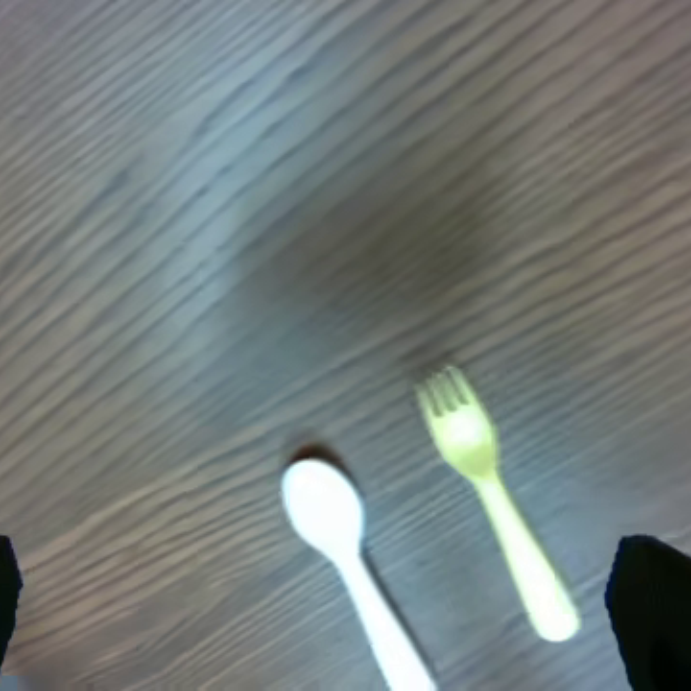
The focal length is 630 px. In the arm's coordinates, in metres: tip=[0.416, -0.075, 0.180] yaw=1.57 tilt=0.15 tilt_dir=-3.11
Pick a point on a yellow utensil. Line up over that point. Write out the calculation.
Yellow utensil: at (455, 415)
Spot straight below the gripper: (307, 306)
Offset right in the image ≈ 0.066 m
Offset up in the image ≈ -0.048 m
Image right, in the arm's axes = (cos(yaw), sin(yaw)) = (cos(1.57), sin(1.57)) = (0.001, 1.000)
Image up, in the arm's axes = (-sin(yaw), cos(yaw)) = (-1.000, 0.001)
Move = offset right · image right + offset up · image up = 0.066 · (0.001, 1.000) + (-0.048) · (-1.000, 0.001) = (0.048, 0.066) m
Target = tip + move = (0.416, -0.075) + (0.048, 0.066) = (0.464, -0.009) m
Length of the move = √(0.048² + 0.066²) = 0.082 m
Lined up before moving (within 0.02 m)? 0.082 ≥ 0.02, so no
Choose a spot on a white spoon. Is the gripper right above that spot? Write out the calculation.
White spoon: at (323, 507)
Spot straight below the gripper: (307, 306)
Offset right in the image ≈ 0.008 m
Offset up in the image ≈ -0.095 m
Image right, in the arm's axes = (cos(yaw), sin(yaw)) = (cos(1.57), sin(1.57)) = (0.001, 1.000)
Image up, in the arm's axes = (-sin(yaw), cos(yaw)) = (-1.000, 0.001)
Move = offset right · image right + offset up · image up = 0.008 · (0.001, 1.000) + (-0.095) · (-1.000, 0.001) = (0.095, 0.008) m
Target = tip + move = (0.416, -0.075) + (0.095, 0.008) = (0.511, -0.067) m
Length of the move = √(0.095² + 0.008²) = 0.095 m
Lined up (within 0.02 m)? 0.095 ≥ 0.02, so no
